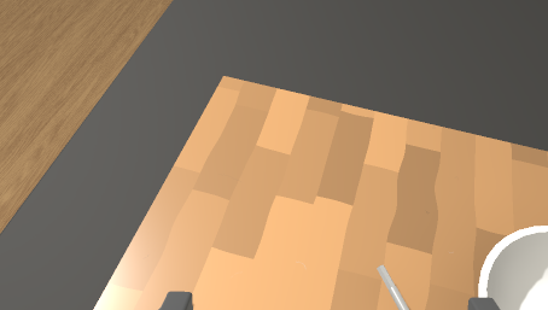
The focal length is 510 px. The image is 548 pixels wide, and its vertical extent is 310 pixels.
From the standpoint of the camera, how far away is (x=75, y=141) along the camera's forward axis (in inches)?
9.98

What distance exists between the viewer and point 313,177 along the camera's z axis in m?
0.245

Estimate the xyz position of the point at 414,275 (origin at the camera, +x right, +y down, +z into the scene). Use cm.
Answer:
(6.0, 5.1, 21.4)

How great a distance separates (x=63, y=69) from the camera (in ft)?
5.565

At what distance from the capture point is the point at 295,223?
0.747 feet

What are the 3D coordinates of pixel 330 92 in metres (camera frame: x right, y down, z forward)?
(0.032, -0.036, 0.287)

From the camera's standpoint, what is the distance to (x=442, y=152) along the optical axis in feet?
0.855

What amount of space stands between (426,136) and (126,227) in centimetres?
15.7

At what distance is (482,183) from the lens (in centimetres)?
24.8

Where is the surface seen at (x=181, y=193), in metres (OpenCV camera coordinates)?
(-0.042, 0.018, 0.236)

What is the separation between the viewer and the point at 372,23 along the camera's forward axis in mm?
334

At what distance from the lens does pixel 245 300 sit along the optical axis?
203 mm

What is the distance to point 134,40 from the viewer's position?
181.7cm
